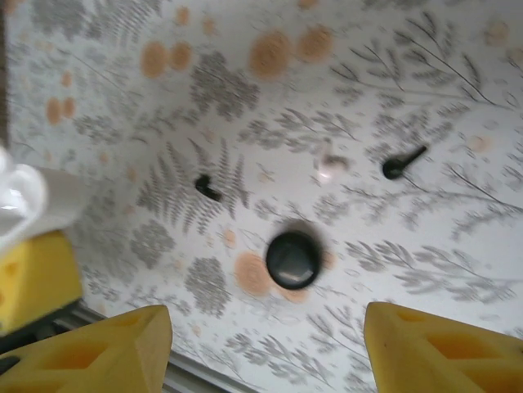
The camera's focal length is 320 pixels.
[INFO] the black round disc @ (292, 258) ahead of fingertips along the approach axis: 13.9 centimetres
[INFO] L/R offset from the gripper to the black round disc @ (292, 258): Right 2.3 centimetres
